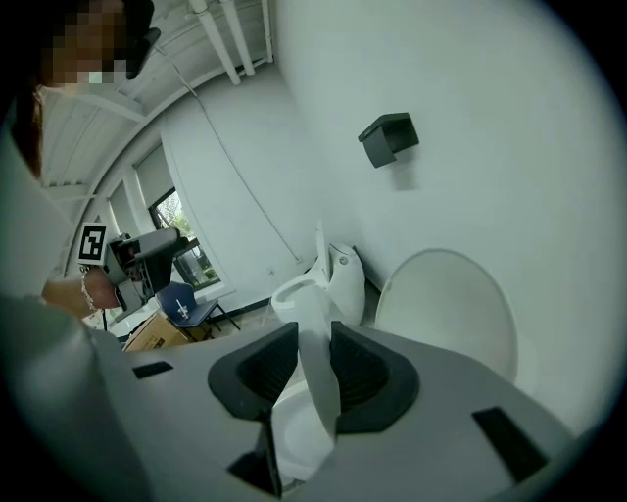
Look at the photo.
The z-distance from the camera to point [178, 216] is 1604 mm.
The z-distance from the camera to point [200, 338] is 1246 mm.
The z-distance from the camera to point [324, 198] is 1426 mm.
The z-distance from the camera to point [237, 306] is 1661 mm.
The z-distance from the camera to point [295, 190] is 1377 mm.
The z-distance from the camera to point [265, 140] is 1207 mm.
